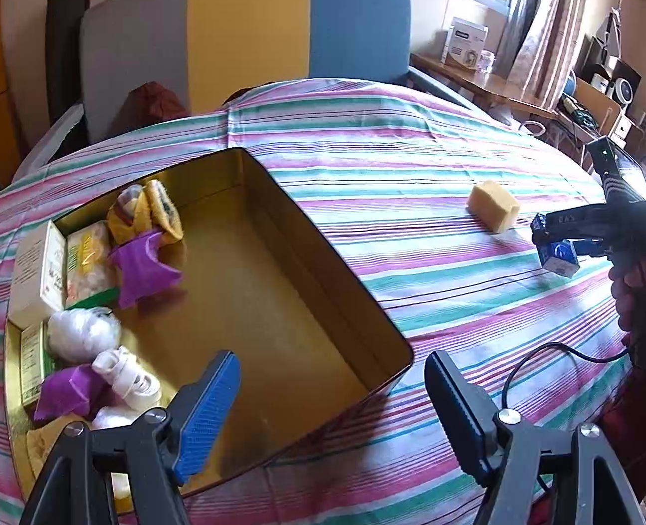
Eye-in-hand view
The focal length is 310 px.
Input: Please verify whether the lens is less than 500 mm from the point at (401, 295).
Output: yes
Input: Now find how far the point at (341, 147) is from the point at (401, 295). Tell me briefly.
Output: Looks like 266 mm.
Input: whether the point at (341, 147) is farther from the viewer than the point at (212, 22)
Output: no
Input: I want to know how far the point at (123, 261) is from the camera. Tell me briefly.
Output: It's 211 mm away.
Input: What's the distance from my viewpoint to the point at (362, 26)? Tell me briefly.
Output: 798 mm or so.
Input: Of the point at (260, 449) and the point at (163, 91), which sits deeper in the scene? Tell me briefly.
Output: It would be the point at (163, 91).
Input: Using depth, how far is the point at (212, 22) from the point at (260, 449)? Tell me briefly.
Output: Just about 1022 mm.
Input: Report the point-to-point distance between the point at (123, 261) and the point at (163, 91). Tell me briefly.
Output: Approximately 794 mm.
